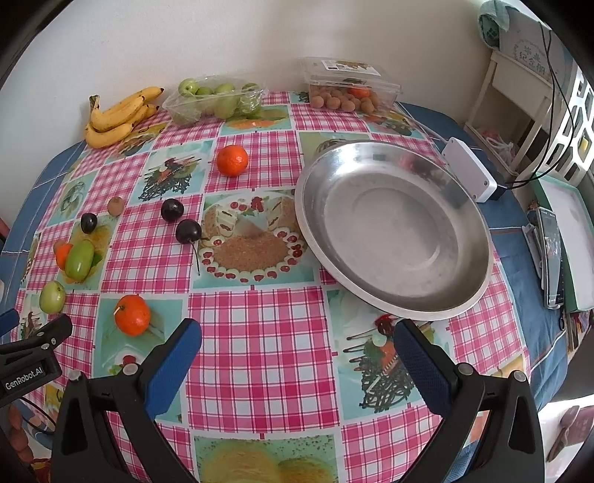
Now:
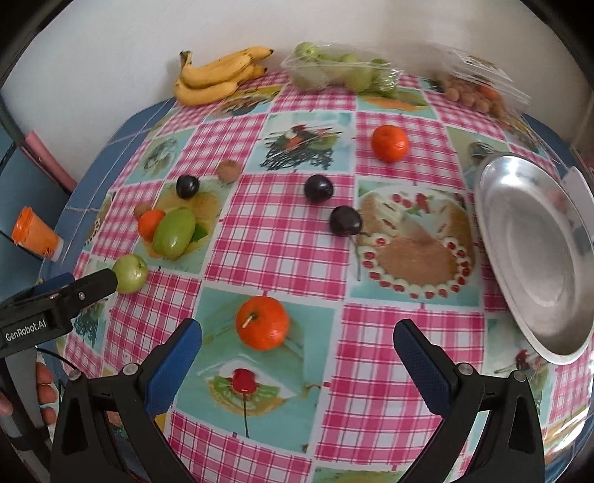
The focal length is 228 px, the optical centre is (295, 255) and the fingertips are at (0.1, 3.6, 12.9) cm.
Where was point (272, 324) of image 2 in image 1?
[132, 312]
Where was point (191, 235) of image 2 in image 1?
[91, 261]
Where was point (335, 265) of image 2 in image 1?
[182, 266]
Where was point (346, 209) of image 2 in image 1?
[187, 222]
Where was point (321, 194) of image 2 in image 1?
[174, 214]
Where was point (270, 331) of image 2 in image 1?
[133, 318]
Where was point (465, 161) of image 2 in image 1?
[310, 159]
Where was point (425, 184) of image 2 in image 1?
[263, 188]
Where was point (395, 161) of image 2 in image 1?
[238, 174]
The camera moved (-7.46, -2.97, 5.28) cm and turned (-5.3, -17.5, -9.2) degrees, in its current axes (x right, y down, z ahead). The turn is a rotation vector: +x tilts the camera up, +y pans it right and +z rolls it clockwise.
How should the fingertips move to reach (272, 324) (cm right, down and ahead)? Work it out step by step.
Same point in image 1: (132, 312)
Lens distortion: too large to triangulate
Depth ≈ 13.9 cm
Right of the camera ≈ -1.5 cm
Down from the camera ≈ 4.4 cm
Offset = (right, down, depth) − fingertips = (-1.5, 4.4, 13.9) − (0.1, 3.6, 12.9) = (-1.6, 0.8, 1.0) cm
Between the fingers? maybe
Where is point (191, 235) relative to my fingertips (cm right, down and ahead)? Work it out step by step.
Same point in image 1: (91, 261)
Lens distortion: too large to triangulate
Depth ≈ 20.2 cm
Right of the camera ≈ -10.0 cm
Down from the camera ≈ -1.9 cm
Offset = (right, down, depth) − fingertips = (-10.0, -1.9, 20.2) − (0.1, 3.6, 12.9) = (-10.1, -5.5, 7.3) cm
Between the fingers? no
